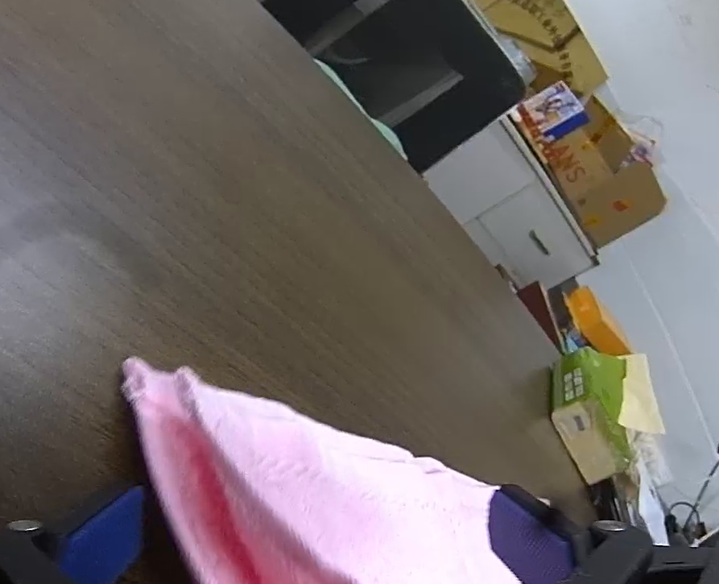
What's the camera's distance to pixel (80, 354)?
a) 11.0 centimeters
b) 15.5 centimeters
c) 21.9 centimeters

b) 15.5 centimeters

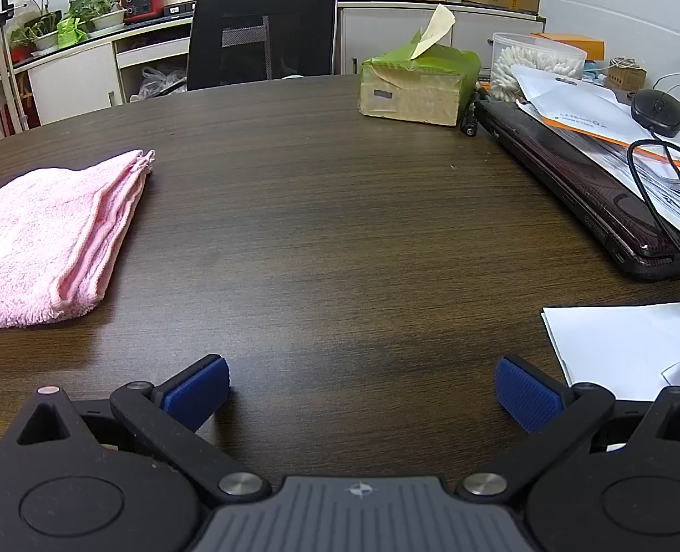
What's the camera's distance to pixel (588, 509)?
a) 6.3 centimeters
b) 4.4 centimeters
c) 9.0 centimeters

b) 4.4 centimeters

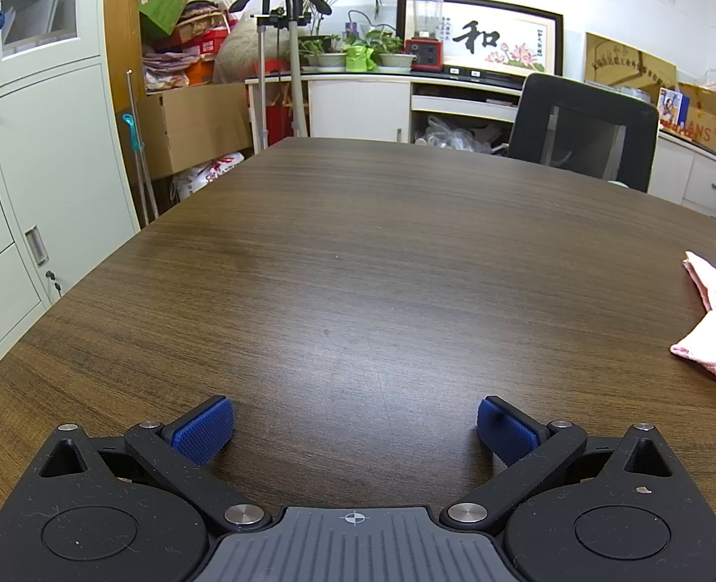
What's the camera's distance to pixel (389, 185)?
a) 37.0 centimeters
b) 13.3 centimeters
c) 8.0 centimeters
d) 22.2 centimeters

a) 37.0 centimeters

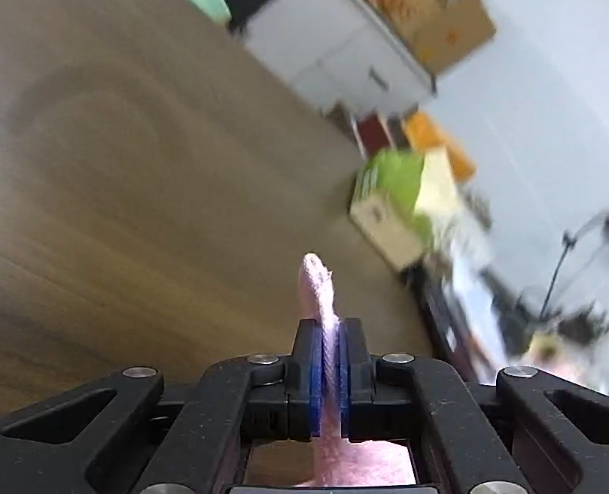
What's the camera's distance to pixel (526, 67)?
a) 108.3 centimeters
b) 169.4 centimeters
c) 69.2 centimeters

b) 169.4 centimeters

